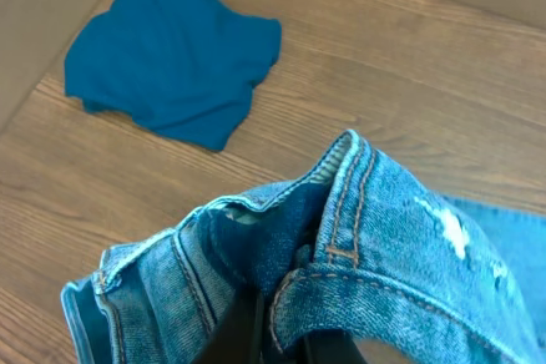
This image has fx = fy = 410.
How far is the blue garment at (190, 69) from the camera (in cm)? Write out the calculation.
Real span ≈ 24.8 cm
Opposite edges: (88, 25), (250, 95)
Apparent span = √((250 - 88)² + (95 - 25)²) = 176 px
Depth = focal length · real span / apparent span = 410 · 24.8 / 176 = 57.8 cm
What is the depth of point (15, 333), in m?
0.491
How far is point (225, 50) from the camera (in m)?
0.568
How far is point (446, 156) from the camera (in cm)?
54.8
